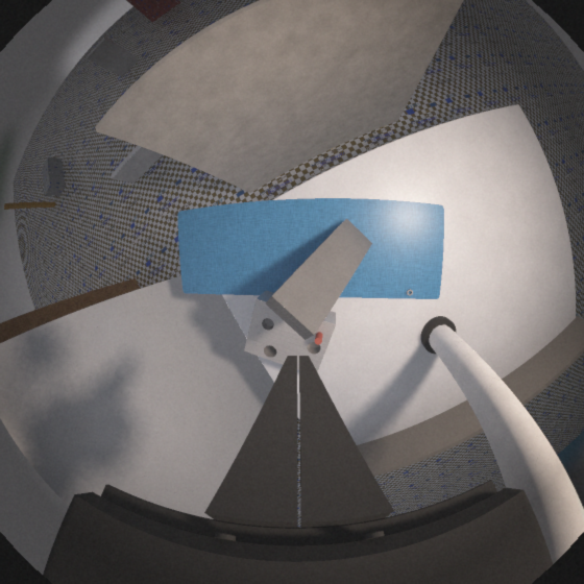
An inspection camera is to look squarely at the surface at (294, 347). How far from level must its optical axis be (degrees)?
90 deg.
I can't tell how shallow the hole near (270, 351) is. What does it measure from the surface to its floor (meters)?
0.04 metres.
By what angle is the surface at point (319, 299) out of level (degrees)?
54 deg.
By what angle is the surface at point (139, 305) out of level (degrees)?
90 deg.
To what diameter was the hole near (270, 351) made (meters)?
0.03 metres.
